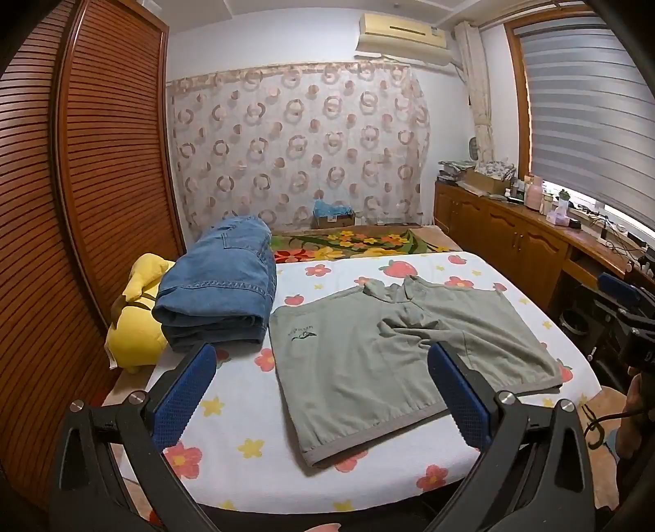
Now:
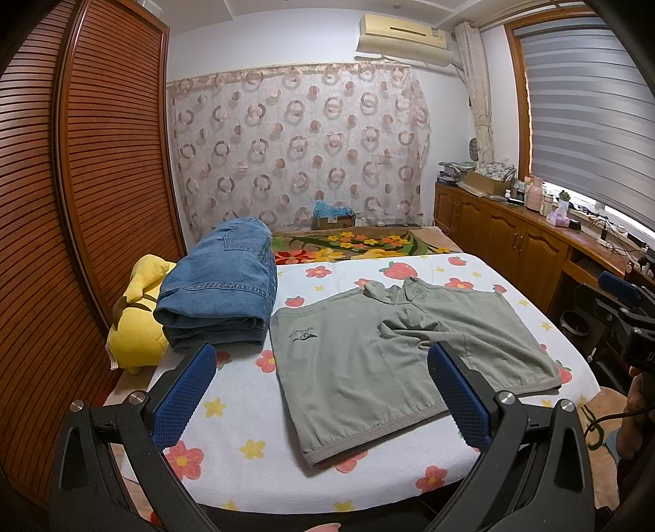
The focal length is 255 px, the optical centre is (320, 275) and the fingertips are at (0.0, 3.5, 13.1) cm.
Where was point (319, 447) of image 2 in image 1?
[318, 446]
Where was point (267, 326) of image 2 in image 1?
[266, 324]
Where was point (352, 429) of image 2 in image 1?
[351, 428]
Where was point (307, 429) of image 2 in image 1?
[306, 428]
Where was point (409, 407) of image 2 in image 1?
[410, 406]
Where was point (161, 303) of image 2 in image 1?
[159, 302]
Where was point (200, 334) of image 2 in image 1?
[199, 333]
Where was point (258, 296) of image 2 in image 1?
[257, 294]
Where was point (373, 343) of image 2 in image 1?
[373, 342]
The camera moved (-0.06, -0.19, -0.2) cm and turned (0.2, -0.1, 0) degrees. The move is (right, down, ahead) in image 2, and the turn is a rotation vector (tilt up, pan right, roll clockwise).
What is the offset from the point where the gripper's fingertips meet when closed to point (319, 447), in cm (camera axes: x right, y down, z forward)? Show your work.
Same point in image 1: (318, 446)
Lens distortion: too large to triangulate
Depth by eye ≈ 19.0 cm
Right of the camera ≈ -0.1 cm
Down from the camera ≈ 15.4 cm
From the fingertips = (right, down, depth) − fingertips = (-0.1, 15.4, 19.0) − (0.0, 3.5, 13.1) = (-0.1, 11.9, 5.9) cm
If I closed now, would that point be between the fingertips? no
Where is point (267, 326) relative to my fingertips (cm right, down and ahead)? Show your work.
Same point in image 1: (266, 324)
Lens distortion: small
With the camera's turn undone = (266, 324) rotated by (-0.2, 0.1, 0) degrees = (266, 325)
Shift in x = 266 − 267 = -1 px, too small to triangulate
Depth by eye ≈ 36.5 cm
Right of the camera ≈ -7.9 cm
Down from the camera ≈ 7.5 cm
From the fingertips = (right, down, depth) − fingertips = (-7.9, 7.5, 36.5) − (0.0, 3.5, 13.1) = (-7.9, 4.0, 23.4) cm
If I closed now, would that point be between the fingertips? no
